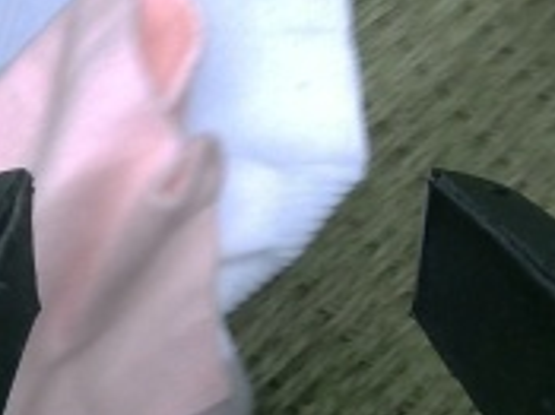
The picture puts pixel <122, 242> at a depth of 12.6 centimetres.
The estimated depth of the basket near <509, 1> from the camera is 23.9 centimetres.
The distance of the basket near <509, 1> from pixel <321, 236> is about 10.4 centimetres.
Pixel <52, 159> is at a depth of 12.4 centimetres.
